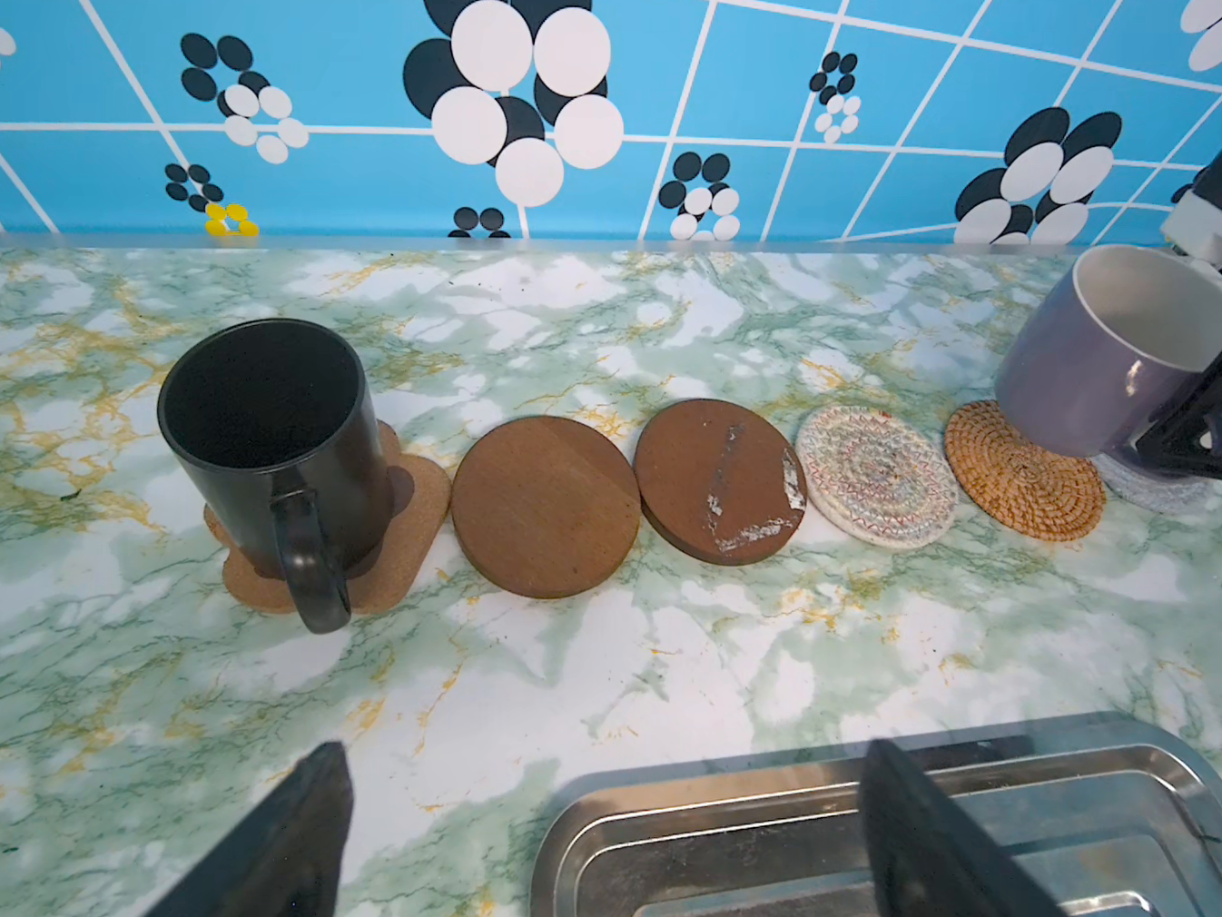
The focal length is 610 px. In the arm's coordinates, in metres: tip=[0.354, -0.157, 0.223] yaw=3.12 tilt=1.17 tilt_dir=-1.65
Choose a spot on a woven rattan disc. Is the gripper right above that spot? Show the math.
Woven rattan disc: at (1039, 489)
Going straight down, the gripper lands at: (530, 899)
Gap right in the image ≈ 0.327 m
Gap up in the image ≈ 0.208 m
Image right, in the arm's axes = (cos(yaw), sin(yaw)) = (cos(3.12), sin(3.12)) = (-1.000, 0.022)
Image up, in the arm's axes = (-sin(yaw), cos(yaw)) = (-0.022, -1.000)
Move = gap right × image right + gap up × image up = 0.327 × (-1.000, 0.022) + 0.208 × (-0.022, -1.000) = (-0.332, -0.201) m
New position = tip + move = (0.354, -0.157) + (-0.332, -0.201) = (0.022, -0.358) m
Distance to move = √((-0.332)² + (-0.201)²) = 0.388 m
Lined up (within 0.02 m)? 0.388 ≥ 0.02, so no
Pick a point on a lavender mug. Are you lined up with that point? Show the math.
Lavender mug: at (1087, 368)
Going straight down, the gripper lands at: (530, 899)
Gap right in the image ≈ 0.283 m
Gap up in the image ≈ 0.210 m
Image right, in the arm's axes = (cos(yaw), sin(yaw)) = (cos(3.12), sin(3.12)) = (-1.000, 0.022)
Image up, in the arm's axes = (-sin(yaw), cos(yaw)) = (-0.022, -1.000)
Move = gap right × image right + gap up × image up = 0.283 × (-1.000, 0.022) + 0.210 × (-0.022, -1.000) = (-0.288, -0.204) m
New position = tip + move = (0.354, -0.157) + (-0.288, -0.204) = (0.066, -0.361) m
Distance to move = √((-0.288)² + (-0.204)²) = 0.353 m
Lined up (within 0.02 m)? 0.353 ≥ 0.02, so no
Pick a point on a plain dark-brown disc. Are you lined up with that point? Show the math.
Plain dark-brown disc: at (548, 504)
Going straight down, the gripper lands at: (530, 899)
Gap right in the image ≈ -0.001 m
Gap up in the image ≈ 0.172 m
Image right, in the arm's axes = (cos(yaw), sin(yaw)) = (cos(3.12), sin(3.12)) = (-1.000, 0.022)
Image up, in the arm's axes = (-sin(yaw), cos(yaw)) = (-0.022, -1.000)
Move = gap right × image right + gap up × image up = -0.001 × (-1.000, 0.022) + 0.172 × (-0.022, -1.000) = (-0.003, -0.172) m
New position = tip + move = (0.354, -0.157) + (-0.003, -0.172) = (0.351, -0.329) m
Distance to move = √((-0.003)² + (-0.172)²) = 0.172 m
Lined up (within 0.02 m)? 0.172 ≥ 0.02, so no
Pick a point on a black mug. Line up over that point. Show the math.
Black mug: at (264, 399)
Going straight down, the gripper lands at: (530, 899)
Gap right in the image ≈ -0.146 m
Gap up in the image ≈ 0.182 m
Image right, in the arm's axes = (cos(yaw), sin(yaw)) = (cos(3.12), sin(3.12)) = (-1.000, 0.022)
Image up, in the arm's axes = (-sin(yaw), cos(yaw)) = (-0.022, -1.000)
Move = gap right × image right + gap up × image up = -0.146 × (-1.000, 0.022) + 0.182 × (-0.022, -1.000) = (0.142, -0.185) m
New position = tip + move = (0.354, -0.157) + (0.142, -0.185) = (0.496, -0.342) m
Distance to move = √(0.142² + (-0.185)²) = 0.233 m
Lined up before the move (within 0.02 m)? 0.233 ≥ 0.02, so no
